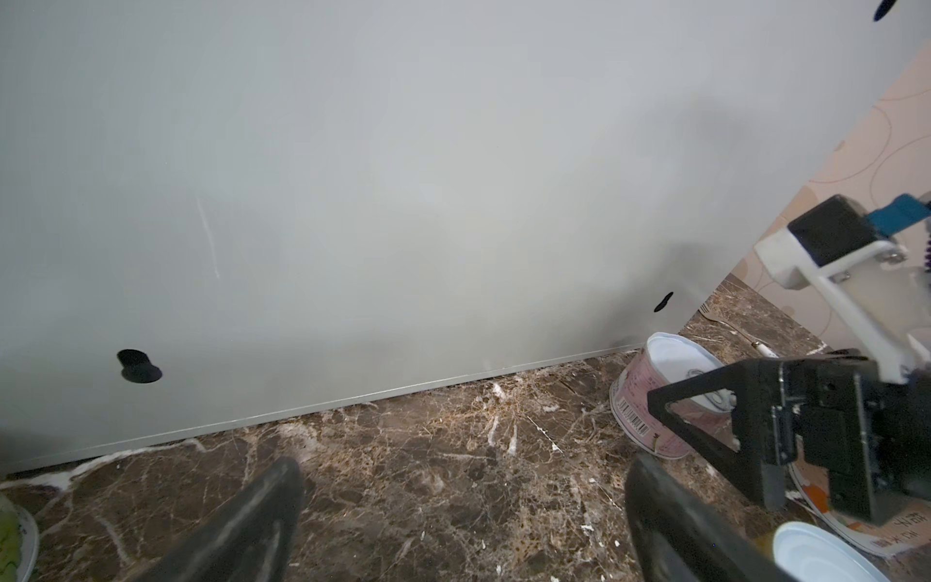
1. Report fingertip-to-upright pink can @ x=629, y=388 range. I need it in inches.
around 9.2 inches
